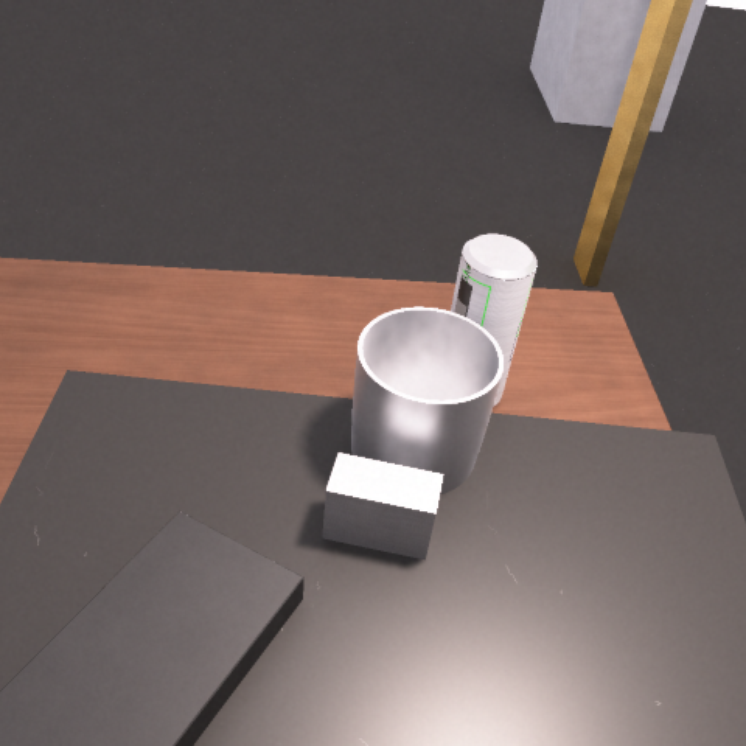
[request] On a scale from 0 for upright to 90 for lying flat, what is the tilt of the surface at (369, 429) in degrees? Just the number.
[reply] 2
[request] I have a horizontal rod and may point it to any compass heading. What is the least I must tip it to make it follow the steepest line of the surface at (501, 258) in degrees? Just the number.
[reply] 0
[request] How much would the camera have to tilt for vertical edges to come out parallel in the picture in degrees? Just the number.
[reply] 42
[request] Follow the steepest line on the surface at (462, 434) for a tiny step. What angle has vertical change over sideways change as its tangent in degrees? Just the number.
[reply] 89
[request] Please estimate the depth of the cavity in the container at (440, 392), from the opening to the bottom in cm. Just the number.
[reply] 9.1
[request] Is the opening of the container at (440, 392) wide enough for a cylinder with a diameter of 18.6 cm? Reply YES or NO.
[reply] NO.
